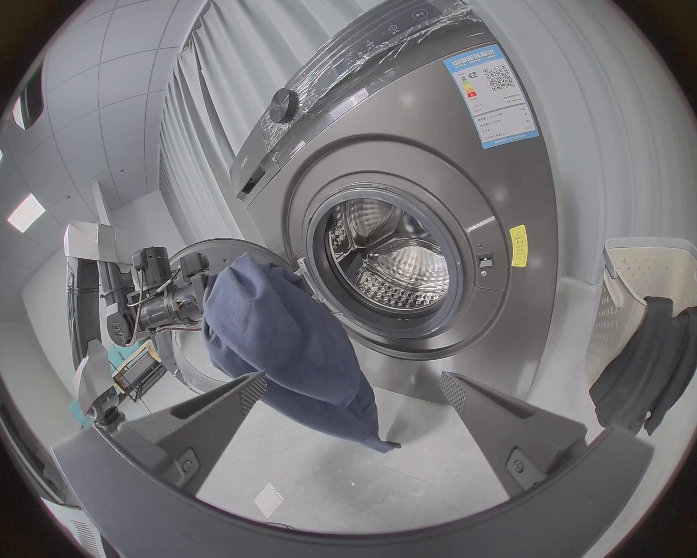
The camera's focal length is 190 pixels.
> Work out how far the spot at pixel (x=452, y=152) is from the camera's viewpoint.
17.4 centimetres
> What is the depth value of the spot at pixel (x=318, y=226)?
36.6 centimetres
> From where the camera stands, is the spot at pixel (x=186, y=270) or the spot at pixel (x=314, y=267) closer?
the spot at pixel (x=186, y=270)
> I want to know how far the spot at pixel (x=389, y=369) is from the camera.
49.6 centimetres
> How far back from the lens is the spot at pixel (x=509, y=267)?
20.3 centimetres
